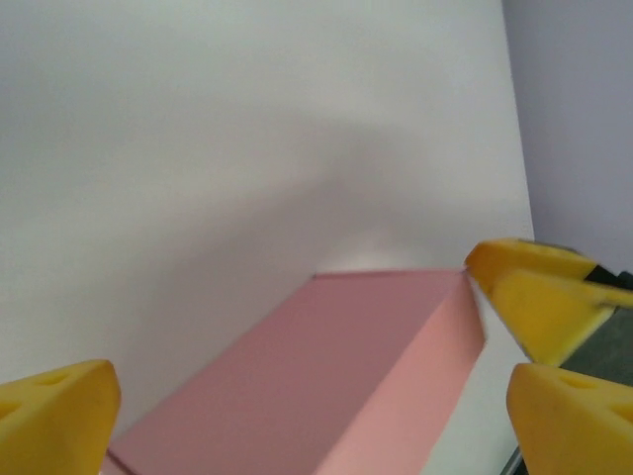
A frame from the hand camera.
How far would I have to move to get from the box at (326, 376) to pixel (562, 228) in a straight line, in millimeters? 657 mm.
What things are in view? A pink box-like object, a white surface, yellow gripper parts, and a yellow and dark object are in view.
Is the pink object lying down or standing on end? The pink object appears to be lying down on the white surface.
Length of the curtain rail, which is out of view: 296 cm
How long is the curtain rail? The curtain rail is 296 cm long.
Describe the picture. A close view from a gripper shows a pink box-like object on a white surface, with yellow gripper parts at the edges and a yellow and dark object on the right.
